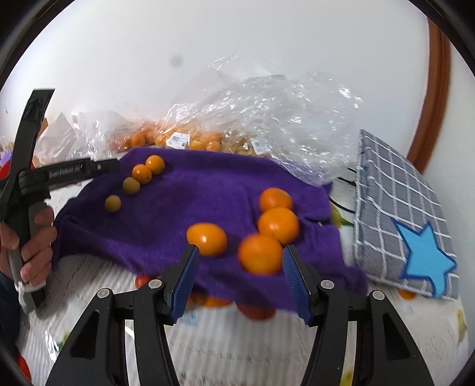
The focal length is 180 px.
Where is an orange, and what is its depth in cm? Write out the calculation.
Pixel: (278, 223)
Edges: (262, 214), (298, 233)
Span in the image = √((298 − 262)² + (233 − 214)²) = 41 px
Real span ≈ 4.3 cm
Depth = focal length × real span / span in the image = 180 × 4.3 / 41 = 18.9 cm
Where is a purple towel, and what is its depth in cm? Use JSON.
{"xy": [200, 186], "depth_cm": 27.0}
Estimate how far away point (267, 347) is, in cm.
11.3
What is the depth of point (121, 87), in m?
0.379
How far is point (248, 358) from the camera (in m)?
0.105
